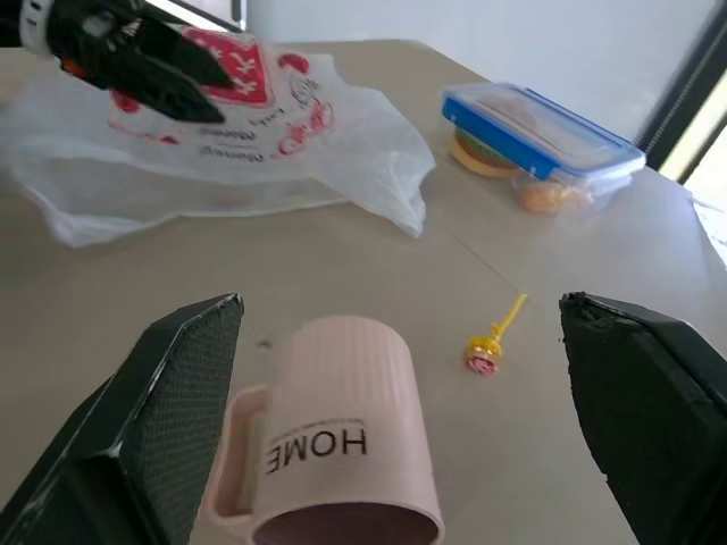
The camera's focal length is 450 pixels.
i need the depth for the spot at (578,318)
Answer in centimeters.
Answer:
The camera is 9.3 cm from the spot at (578,318).
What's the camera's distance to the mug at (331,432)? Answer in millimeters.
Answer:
The camera is 180 mm from the mug at (331,432).
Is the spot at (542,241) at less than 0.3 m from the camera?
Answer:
No.
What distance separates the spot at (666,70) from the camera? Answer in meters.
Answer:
Estimated at 0.734 m.
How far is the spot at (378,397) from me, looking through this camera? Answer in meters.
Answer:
I'd estimate 0.195 m.
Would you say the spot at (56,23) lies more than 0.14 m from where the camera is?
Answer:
Yes.
